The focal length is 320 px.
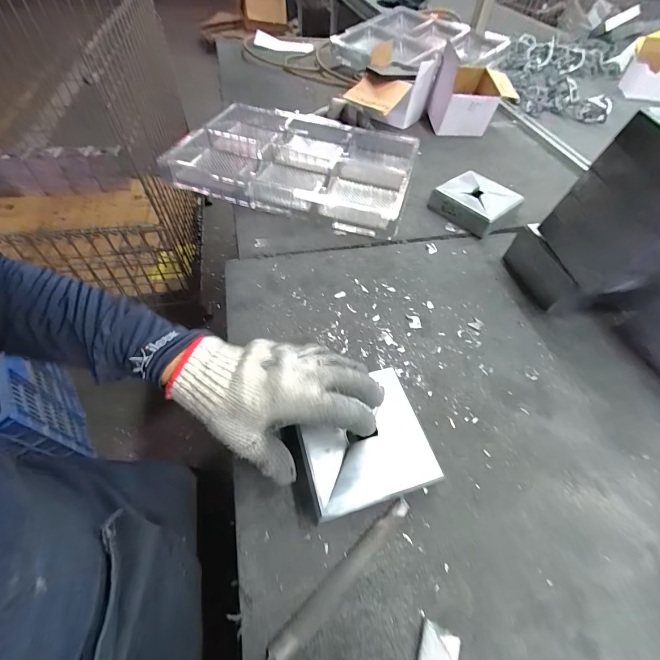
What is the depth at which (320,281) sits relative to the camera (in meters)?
0.510

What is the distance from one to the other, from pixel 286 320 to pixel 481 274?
0.339 m

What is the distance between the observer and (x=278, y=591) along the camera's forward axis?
0.280 m

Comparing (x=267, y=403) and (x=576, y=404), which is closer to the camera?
(x=267, y=403)

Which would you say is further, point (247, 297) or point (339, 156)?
point (339, 156)

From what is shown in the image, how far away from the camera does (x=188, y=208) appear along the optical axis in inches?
54.25

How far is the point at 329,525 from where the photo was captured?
1.022ft

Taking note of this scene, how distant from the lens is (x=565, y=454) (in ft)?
1.200

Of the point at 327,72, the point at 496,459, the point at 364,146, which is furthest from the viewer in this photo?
the point at 327,72

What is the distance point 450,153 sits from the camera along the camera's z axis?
0.794 meters

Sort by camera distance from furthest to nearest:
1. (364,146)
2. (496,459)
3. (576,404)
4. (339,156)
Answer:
1. (364,146)
2. (339,156)
3. (576,404)
4. (496,459)

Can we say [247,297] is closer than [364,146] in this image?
Yes

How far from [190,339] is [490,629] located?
367 millimetres

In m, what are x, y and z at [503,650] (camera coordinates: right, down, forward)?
(0.145, 0.267, 0.267)

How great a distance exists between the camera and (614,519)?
331 millimetres

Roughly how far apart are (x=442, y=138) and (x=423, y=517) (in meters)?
0.888

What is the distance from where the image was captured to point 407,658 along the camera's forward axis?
26.1 cm

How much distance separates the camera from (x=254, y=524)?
30.8cm

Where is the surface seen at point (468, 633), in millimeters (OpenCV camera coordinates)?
(118, 257, 272)

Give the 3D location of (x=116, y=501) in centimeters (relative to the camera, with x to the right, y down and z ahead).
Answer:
(-23.3, 18.7, 35.0)

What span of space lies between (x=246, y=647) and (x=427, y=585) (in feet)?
0.525

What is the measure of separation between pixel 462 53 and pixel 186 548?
1413 millimetres

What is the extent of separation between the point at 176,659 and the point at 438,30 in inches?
60.97
